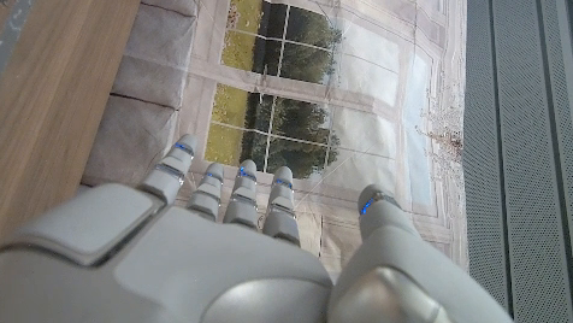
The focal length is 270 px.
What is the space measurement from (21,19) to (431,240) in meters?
0.750

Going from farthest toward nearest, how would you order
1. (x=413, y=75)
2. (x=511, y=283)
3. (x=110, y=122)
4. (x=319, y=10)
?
(x=511, y=283) → (x=413, y=75) → (x=319, y=10) → (x=110, y=122)

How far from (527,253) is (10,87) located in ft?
5.506

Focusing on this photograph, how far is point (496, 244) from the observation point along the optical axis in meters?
1.331

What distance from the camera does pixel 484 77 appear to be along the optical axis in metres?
1.598

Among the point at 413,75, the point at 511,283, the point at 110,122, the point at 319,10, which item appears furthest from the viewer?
the point at 511,283

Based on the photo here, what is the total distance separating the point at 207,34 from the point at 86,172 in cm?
33.5

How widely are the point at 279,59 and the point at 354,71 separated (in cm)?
16.6

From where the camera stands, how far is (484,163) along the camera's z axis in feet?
4.779

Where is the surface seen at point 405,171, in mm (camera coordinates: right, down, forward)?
(263, 21, 634)

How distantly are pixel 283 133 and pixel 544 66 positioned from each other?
1459 mm

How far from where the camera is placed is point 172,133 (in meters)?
0.486

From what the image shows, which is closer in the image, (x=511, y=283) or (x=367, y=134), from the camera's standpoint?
(x=367, y=134)

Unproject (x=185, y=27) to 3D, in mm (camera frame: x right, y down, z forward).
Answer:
(-204, -250, 524)

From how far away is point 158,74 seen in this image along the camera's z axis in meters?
0.492

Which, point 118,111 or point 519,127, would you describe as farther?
point 519,127

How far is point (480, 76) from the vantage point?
1613 mm

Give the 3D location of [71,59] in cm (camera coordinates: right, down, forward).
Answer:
(-25.5, -11.2, 29.4)

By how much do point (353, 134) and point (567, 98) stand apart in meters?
1.236

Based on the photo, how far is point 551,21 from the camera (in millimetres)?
1369

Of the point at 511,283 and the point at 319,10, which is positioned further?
the point at 511,283

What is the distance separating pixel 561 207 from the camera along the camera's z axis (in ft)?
3.887

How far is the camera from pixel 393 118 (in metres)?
0.637
